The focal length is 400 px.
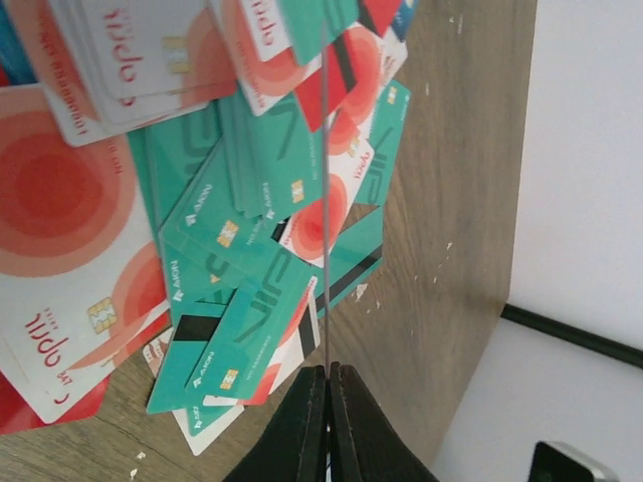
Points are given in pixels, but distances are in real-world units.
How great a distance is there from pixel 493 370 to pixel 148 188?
93.6 centimetres

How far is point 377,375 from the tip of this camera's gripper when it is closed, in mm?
317

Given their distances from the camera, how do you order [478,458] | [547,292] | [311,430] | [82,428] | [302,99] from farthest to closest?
[547,292]
[478,458]
[302,99]
[82,428]
[311,430]

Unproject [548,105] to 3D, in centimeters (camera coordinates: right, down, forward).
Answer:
(32.3, -20.1, 56.5)

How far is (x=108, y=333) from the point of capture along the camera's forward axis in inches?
5.58

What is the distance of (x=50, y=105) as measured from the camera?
0.107 metres

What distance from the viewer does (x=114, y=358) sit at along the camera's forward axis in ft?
0.485

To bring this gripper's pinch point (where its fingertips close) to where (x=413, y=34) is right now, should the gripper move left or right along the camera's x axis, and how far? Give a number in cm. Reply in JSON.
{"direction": "right", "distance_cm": 6.0}

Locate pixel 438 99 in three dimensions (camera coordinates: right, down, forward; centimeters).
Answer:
(9.5, -12.2, 33.1)

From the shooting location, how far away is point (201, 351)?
0.625ft

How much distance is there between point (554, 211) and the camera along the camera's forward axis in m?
0.697

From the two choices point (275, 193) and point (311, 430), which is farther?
point (275, 193)

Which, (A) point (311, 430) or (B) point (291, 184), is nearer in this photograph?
(A) point (311, 430)

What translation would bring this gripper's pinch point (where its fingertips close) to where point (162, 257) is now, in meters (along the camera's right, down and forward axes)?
(-0.064, -0.030, 0.057)

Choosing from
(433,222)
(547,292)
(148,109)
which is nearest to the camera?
(148,109)

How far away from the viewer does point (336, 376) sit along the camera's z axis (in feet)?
0.279

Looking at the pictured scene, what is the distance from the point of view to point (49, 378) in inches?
5.01

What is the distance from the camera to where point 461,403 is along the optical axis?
869 millimetres

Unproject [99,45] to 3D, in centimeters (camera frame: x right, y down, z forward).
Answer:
(-6.5, -5.7, 11.2)

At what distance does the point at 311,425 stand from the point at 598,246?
80.0 centimetres

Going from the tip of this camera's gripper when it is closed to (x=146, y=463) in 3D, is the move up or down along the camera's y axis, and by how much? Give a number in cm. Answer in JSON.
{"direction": "down", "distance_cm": 7.0}

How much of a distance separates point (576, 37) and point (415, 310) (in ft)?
1.306

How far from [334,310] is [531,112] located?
0.493 metres

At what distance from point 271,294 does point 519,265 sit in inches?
30.60

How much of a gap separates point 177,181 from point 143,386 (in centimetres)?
9.3

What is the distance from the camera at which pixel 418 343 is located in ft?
1.559

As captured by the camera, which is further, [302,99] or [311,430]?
[302,99]
